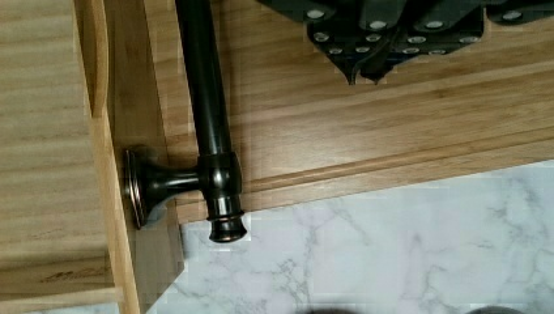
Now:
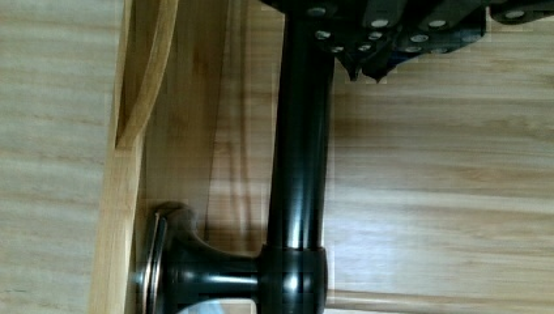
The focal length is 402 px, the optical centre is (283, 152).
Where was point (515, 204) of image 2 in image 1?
[294, 112]
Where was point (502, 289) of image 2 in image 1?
[296, 168]
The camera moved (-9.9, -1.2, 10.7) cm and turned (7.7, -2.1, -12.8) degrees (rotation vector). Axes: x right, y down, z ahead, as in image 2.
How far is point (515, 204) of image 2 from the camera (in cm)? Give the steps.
Same point in image 1: (294, 112)
Lens distortion: small
Corrected for the turn = (294, 112) rotated by (-7.7, 2.1, 12.8) degrees = (311, 171)
Shift in x = 311 - 515 = -204 px
Pixels from centre = 311 - 283 = 28 px
Depth = (focal length * move right - pixels from centre * move ahead) / shift = (402 * (-9.9) - 28 * 10.7) / (-204) = (-3979.8 - 299.6) / (-204) = -4279.4 / (-204) = 21.0 cm
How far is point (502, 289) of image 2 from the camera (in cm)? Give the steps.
Same point in image 1: (296, 168)
Lens distortion: small
Corrected for the turn = (296, 168) rotated by (-7.7, 2.1, 12.8) degrees = (301, 227)
Shift in x = 301 - 502 = -201 px
Pixels from centre = 301 - 283 = 18 px
Depth = (focal length * move right - pixels from centre * move ahead) / shift = (402 * (-9.9) - 18 * 10.7) / (-201) = (-3979.8 - 192.6) / (-201) = -4172.4 / (-201) = 20.8 cm
